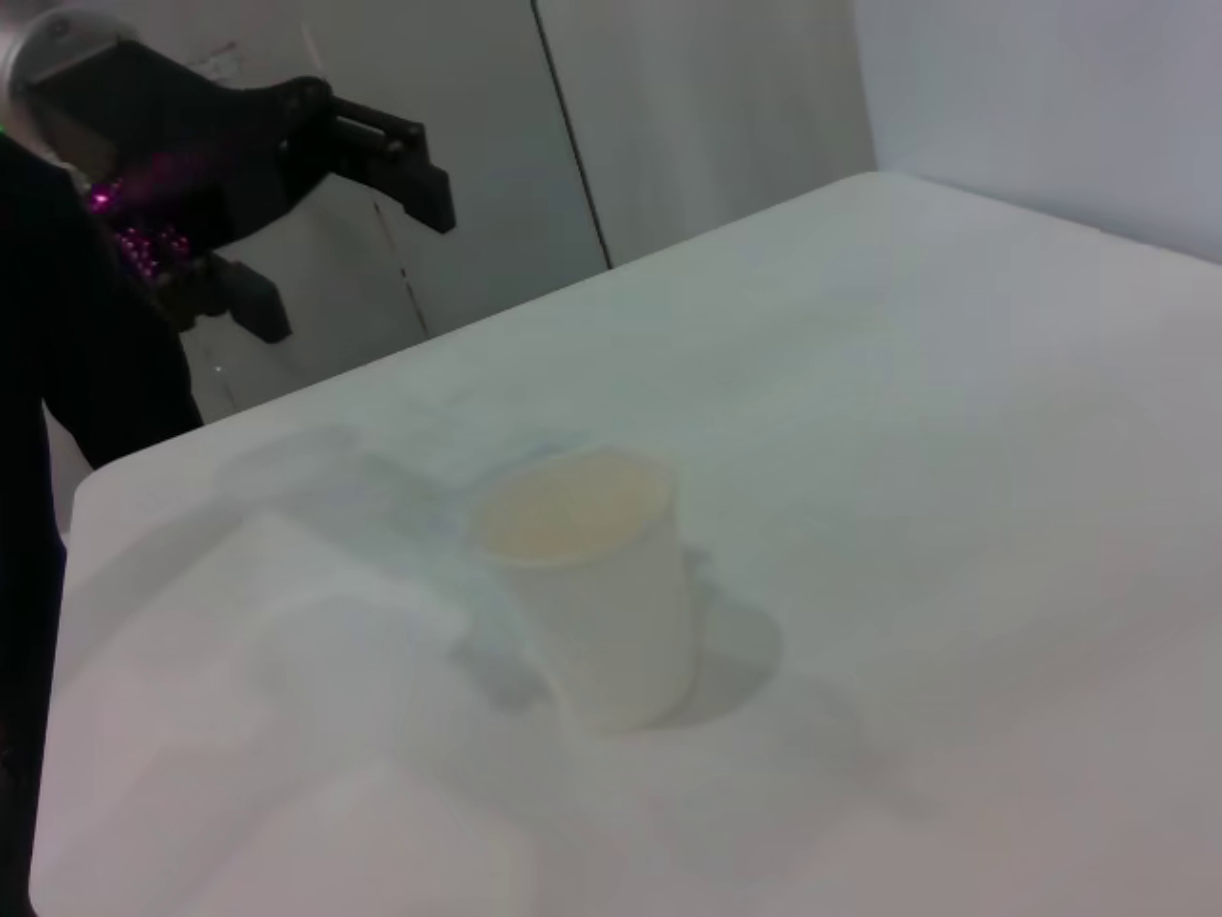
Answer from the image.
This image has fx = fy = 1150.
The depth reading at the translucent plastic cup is 42 centimeters.
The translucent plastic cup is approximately 6 centimeters in width.
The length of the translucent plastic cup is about 10 centimeters.
